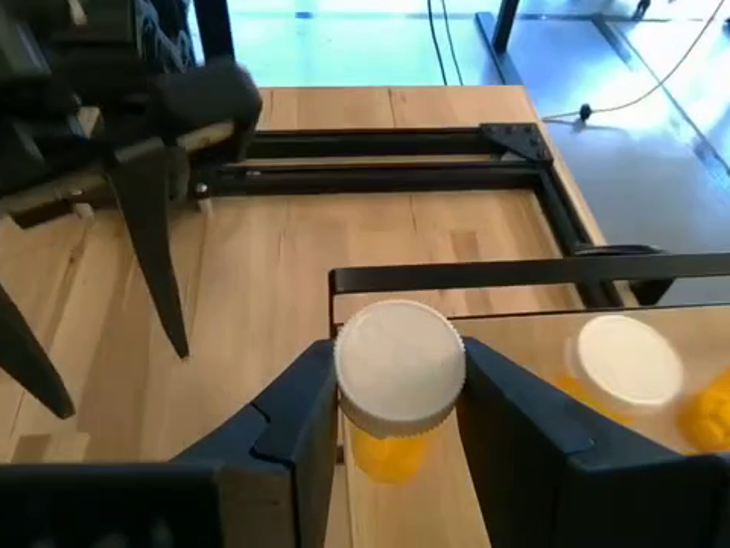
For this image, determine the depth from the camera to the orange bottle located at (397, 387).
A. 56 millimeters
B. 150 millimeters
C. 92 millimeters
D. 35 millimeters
C
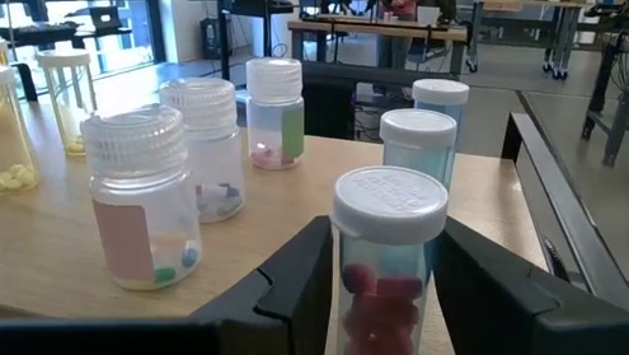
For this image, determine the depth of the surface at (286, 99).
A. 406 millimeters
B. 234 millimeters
B
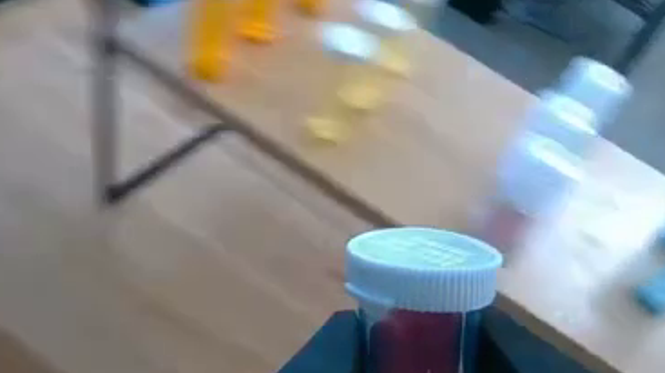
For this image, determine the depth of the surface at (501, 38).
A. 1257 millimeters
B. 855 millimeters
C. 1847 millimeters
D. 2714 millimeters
D
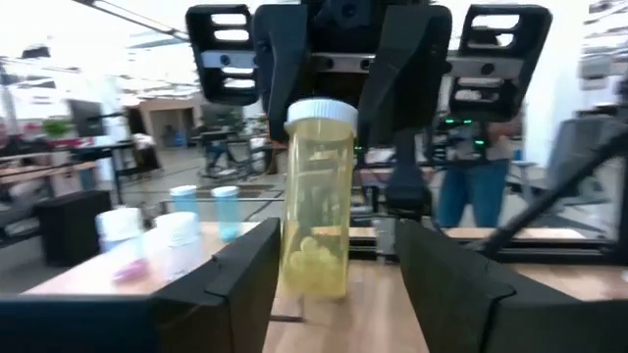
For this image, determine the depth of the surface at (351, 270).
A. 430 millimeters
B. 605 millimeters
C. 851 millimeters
B
